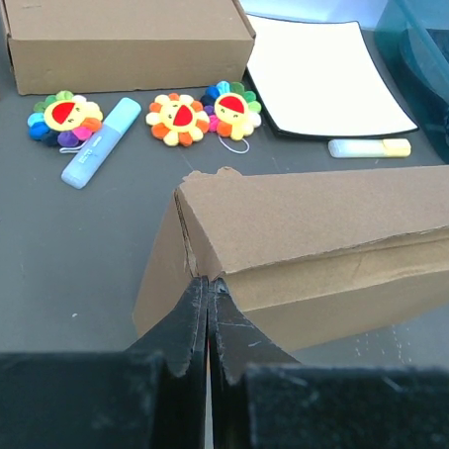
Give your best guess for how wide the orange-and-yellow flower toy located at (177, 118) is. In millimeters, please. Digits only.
65
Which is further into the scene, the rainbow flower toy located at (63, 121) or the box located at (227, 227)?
rainbow flower toy
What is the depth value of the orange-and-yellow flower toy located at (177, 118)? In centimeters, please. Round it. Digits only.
41
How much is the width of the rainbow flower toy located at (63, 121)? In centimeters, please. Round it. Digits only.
7
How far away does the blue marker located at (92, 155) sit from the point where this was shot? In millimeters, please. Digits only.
365
